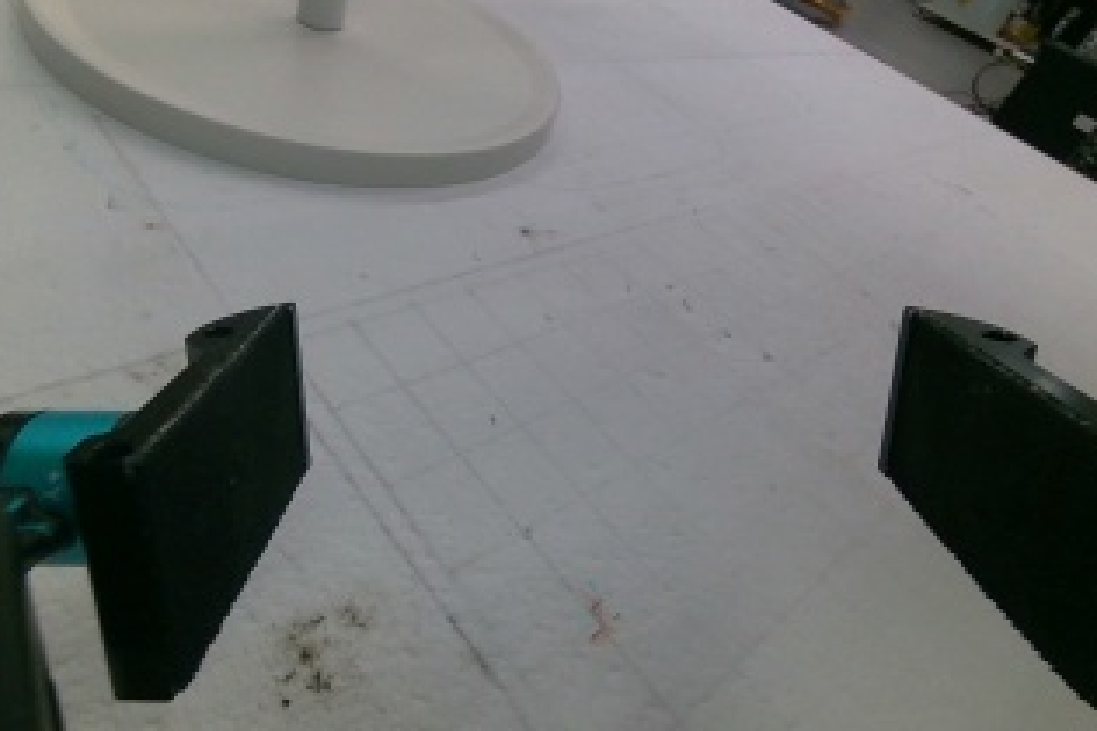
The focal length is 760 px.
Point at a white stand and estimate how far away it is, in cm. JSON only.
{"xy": [381, 88], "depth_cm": 28.4}
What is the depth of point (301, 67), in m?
0.28
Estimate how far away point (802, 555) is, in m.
0.19
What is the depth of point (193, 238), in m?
0.21
